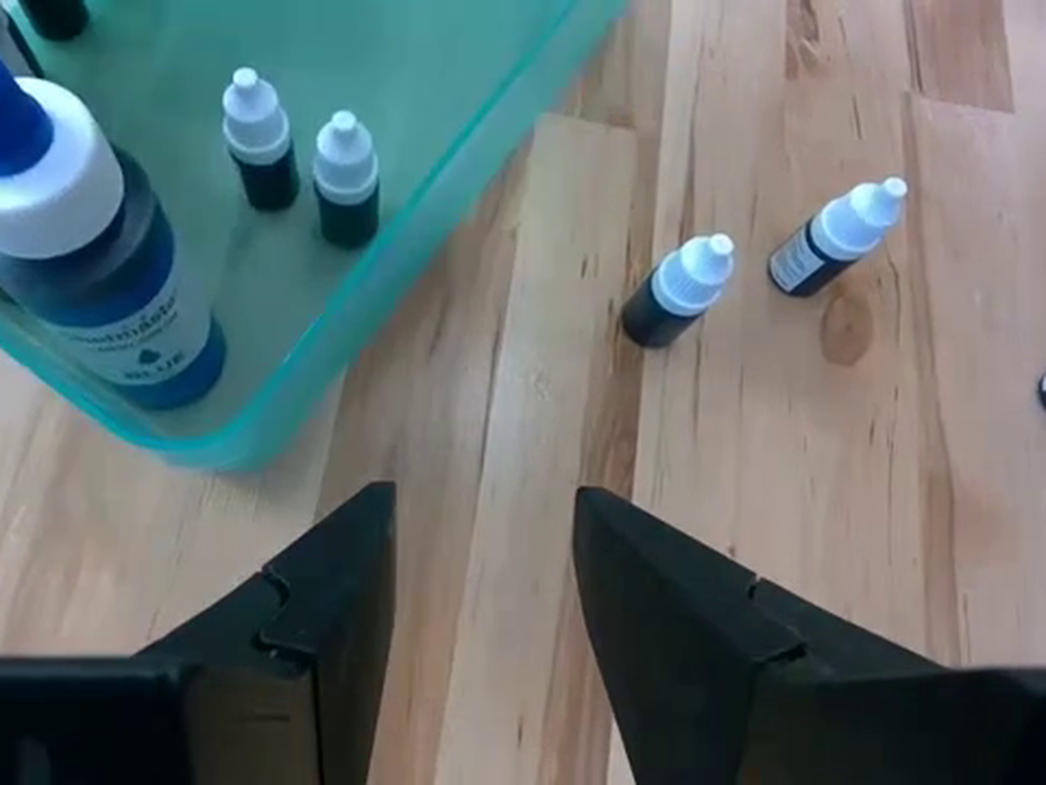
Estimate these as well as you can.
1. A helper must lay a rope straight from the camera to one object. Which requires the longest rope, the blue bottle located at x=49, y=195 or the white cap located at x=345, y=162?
the white cap
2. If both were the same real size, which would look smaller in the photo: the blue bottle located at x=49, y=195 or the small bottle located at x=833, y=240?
the small bottle
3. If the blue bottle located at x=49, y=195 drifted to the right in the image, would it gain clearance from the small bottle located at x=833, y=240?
no
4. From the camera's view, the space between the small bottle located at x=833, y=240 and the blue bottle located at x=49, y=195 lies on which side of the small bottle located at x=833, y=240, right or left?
left
